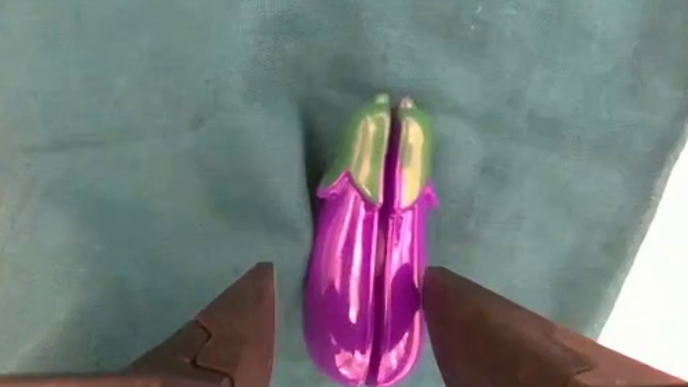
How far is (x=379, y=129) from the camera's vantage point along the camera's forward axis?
0.362 ft

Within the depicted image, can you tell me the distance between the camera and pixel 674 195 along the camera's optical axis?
0.14 metres

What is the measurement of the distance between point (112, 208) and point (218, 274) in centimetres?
4.0

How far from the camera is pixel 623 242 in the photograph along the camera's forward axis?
0.438 feet

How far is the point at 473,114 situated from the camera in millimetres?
126

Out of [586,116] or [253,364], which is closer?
[253,364]

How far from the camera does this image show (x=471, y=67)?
0.12 meters

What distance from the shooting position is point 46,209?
0.14 m

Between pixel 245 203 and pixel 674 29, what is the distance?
0.392 ft

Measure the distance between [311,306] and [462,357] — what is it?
0.04m

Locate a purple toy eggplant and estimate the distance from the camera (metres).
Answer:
(368,288), 0.113 metres

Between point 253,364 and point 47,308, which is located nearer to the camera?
point 253,364

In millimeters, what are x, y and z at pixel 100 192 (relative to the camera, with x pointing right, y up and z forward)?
(-77, 0, 135)

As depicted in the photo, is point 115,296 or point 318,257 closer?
point 318,257

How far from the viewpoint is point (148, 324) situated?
5.57 inches

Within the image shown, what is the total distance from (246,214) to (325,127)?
0.114 ft

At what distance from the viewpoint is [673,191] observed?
0.442 ft

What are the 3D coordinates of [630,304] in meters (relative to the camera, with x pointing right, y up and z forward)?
(0.085, -0.033, 0.140)
